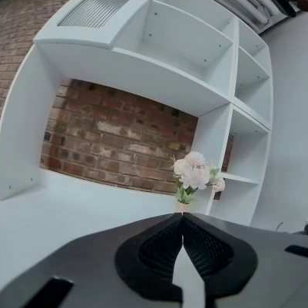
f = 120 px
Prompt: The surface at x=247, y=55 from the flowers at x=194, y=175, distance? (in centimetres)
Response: 61.9 centimetres

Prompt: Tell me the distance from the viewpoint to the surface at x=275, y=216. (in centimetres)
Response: 38.8 centimetres

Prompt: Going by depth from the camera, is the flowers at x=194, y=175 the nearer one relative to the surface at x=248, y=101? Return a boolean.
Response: true

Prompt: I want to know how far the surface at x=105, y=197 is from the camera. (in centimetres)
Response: 49.4 centimetres

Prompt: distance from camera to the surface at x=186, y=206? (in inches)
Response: 13.5 inches

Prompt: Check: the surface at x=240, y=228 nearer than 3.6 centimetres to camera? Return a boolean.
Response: false

